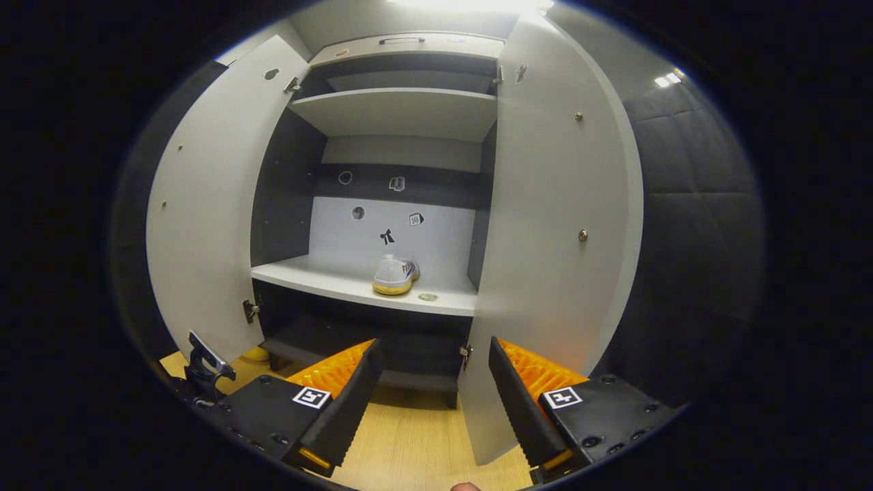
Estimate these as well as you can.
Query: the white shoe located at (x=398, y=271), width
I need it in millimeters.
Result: 63 mm or so.
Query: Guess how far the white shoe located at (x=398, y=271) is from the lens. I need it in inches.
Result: It's about 14.0 in away.
